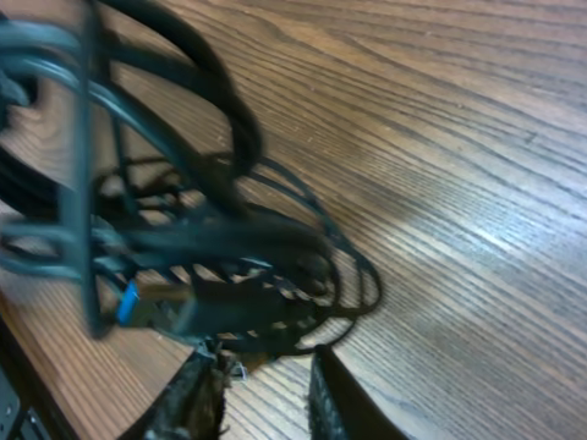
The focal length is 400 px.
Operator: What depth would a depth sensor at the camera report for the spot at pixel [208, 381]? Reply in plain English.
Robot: From the viewpoint of this photo, the spot at pixel [208, 381] is 0.073 meters away.
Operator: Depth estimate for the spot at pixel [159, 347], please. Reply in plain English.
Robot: Measured from the camera, the spot at pixel [159, 347] is 0.289 meters away.
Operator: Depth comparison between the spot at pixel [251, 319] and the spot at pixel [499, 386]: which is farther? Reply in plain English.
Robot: Out of the spot at pixel [251, 319] and the spot at pixel [499, 386], the one further from the camera is the spot at pixel [499, 386].
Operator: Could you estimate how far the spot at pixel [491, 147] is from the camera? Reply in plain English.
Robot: The estimated depth of the spot at pixel [491, 147] from the camera is 0.202 meters.
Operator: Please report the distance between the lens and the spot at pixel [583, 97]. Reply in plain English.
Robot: The z-distance from the camera to the spot at pixel [583, 97] is 0.186 meters.
